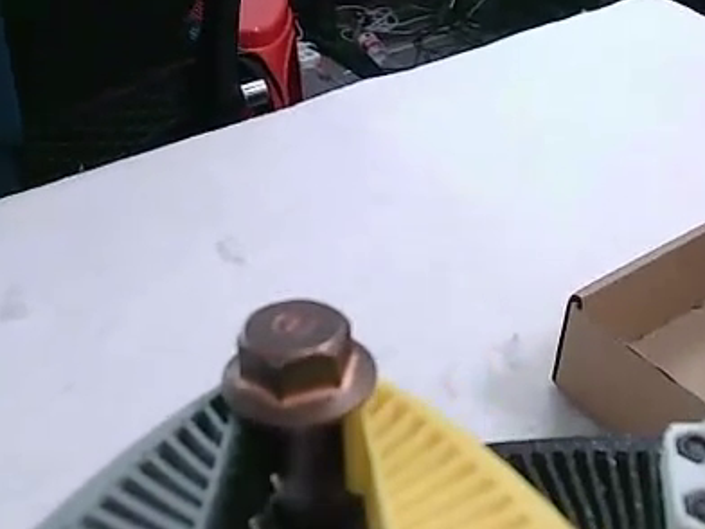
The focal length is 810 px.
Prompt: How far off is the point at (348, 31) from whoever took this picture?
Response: Approx. 2323 millimetres

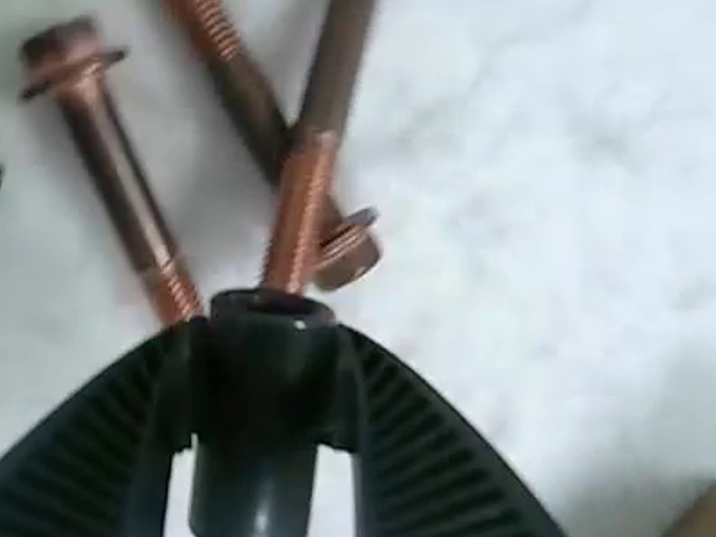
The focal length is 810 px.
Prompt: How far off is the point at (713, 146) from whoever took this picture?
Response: Approx. 196 millimetres

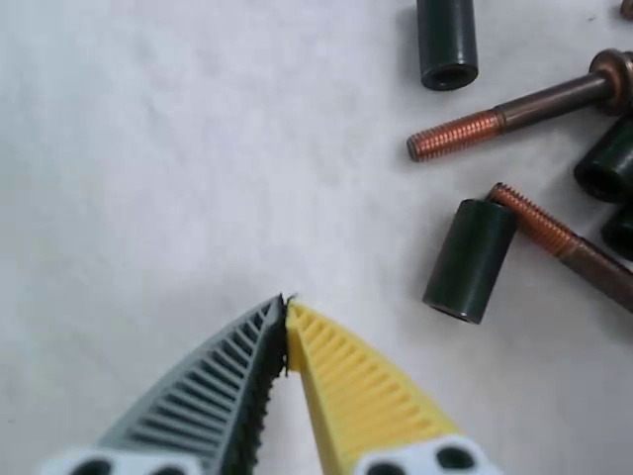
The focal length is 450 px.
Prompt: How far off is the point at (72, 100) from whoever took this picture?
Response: Approx. 162 millimetres

